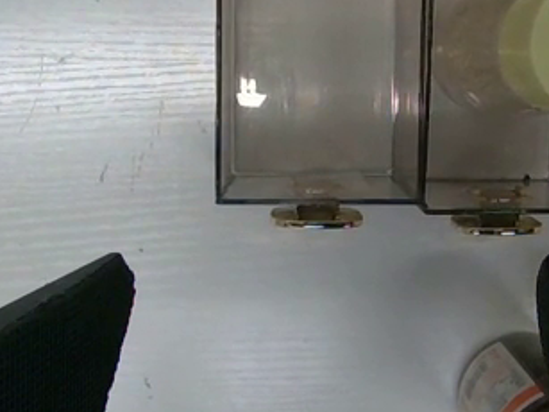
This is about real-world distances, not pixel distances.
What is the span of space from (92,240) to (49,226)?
0.066 ft

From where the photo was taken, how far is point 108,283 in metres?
0.140

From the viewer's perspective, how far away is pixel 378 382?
352 millimetres

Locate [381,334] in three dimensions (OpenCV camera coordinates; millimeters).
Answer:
(54, 63, 347)

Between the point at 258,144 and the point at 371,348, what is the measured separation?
11.5cm

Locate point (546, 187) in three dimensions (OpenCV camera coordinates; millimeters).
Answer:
(126, -9, 314)

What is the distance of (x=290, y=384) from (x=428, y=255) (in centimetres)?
9.3

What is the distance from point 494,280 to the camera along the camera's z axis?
34.3 cm

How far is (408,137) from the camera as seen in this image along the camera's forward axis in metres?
0.312

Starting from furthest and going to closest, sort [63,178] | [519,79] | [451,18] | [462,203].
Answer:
[63,178] > [451,18] > [462,203] > [519,79]

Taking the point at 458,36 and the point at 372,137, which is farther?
the point at 372,137

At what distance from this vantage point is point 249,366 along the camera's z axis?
13.78 inches

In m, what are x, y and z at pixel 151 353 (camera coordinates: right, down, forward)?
(-0.058, 0.071, 0.349)

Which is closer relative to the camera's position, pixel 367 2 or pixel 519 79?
pixel 519 79

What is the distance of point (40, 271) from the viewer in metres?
0.341

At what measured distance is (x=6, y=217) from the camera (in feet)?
1.104

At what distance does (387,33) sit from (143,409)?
215mm

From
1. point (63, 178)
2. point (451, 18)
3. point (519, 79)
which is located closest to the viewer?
point (519, 79)

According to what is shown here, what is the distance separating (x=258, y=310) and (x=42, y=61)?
0.494 ft

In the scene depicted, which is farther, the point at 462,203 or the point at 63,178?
the point at 63,178

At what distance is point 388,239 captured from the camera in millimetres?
338

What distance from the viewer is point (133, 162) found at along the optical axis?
0.332 meters

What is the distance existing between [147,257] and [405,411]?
0.491 feet
